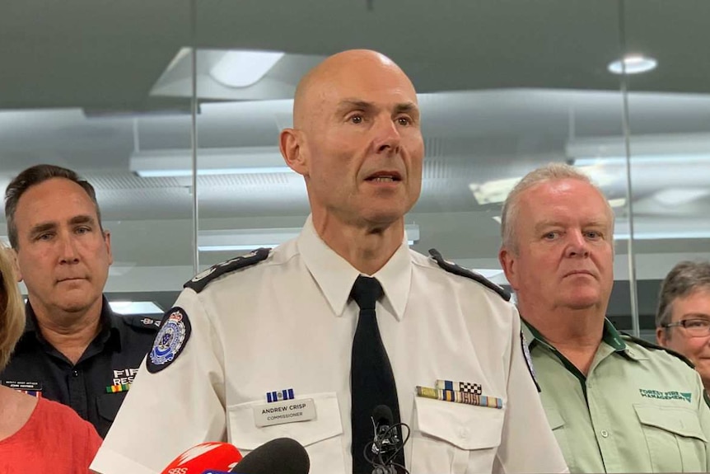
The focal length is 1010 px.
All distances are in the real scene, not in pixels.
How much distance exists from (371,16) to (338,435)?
2.79m

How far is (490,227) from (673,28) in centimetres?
114

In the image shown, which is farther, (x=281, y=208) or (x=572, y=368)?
(x=281, y=208)

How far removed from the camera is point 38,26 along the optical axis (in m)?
3.96

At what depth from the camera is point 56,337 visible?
2.43 metres

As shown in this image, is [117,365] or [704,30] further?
[704,30]

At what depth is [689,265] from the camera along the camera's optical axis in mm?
2680

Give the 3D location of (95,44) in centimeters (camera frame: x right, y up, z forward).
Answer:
(-101, 75, 394)

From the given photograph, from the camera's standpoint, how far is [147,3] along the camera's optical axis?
13.1ft

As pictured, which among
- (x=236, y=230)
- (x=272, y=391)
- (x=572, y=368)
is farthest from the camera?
(x=236, y=230)

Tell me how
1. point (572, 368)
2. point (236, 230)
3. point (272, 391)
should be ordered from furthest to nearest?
point (236, 230)
point (572, 368)
point (272, 391)

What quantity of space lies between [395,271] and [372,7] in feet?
8.50

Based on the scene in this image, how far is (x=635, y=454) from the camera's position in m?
2.02

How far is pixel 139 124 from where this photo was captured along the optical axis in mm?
3865

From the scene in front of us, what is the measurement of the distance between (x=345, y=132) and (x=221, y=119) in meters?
2.36

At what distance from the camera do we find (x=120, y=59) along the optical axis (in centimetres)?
393

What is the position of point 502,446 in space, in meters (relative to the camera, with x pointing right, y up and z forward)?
(0.24, -0.34, 1.63)

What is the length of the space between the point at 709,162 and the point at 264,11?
1.85m

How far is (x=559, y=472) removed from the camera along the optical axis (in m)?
1.60

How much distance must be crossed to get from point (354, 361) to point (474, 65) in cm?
267

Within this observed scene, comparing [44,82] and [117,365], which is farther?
[44,82]

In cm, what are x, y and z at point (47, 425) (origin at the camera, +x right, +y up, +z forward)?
(-59, -36, 193)

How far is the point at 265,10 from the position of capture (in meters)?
4.00
